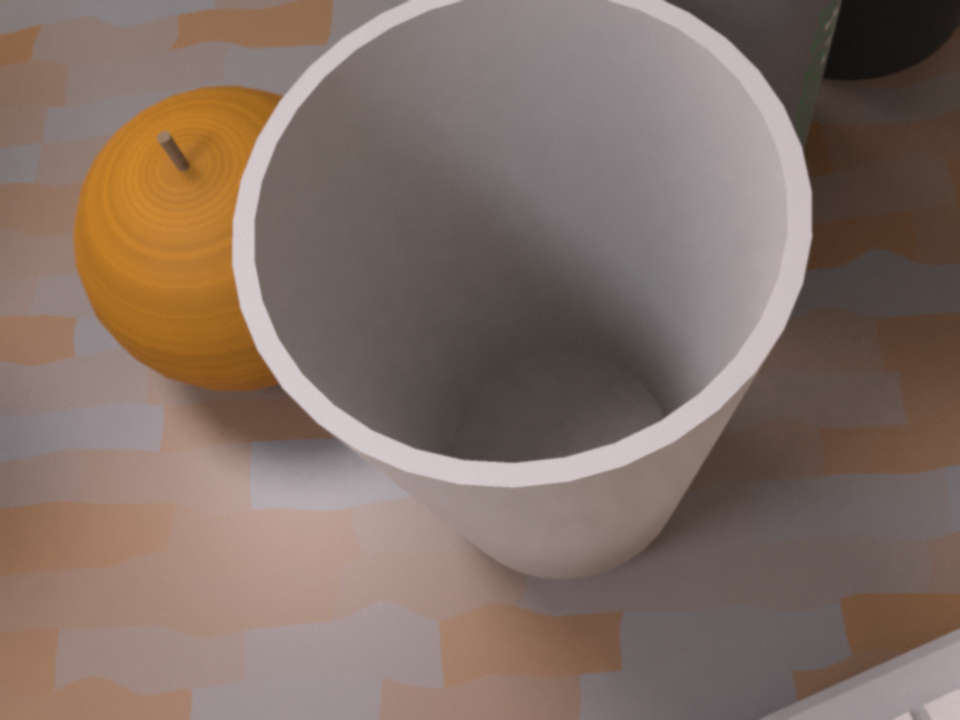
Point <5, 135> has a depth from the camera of 12.0 inches.
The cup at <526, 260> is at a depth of 8.8 inches.
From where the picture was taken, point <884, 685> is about 8.4 inches away.
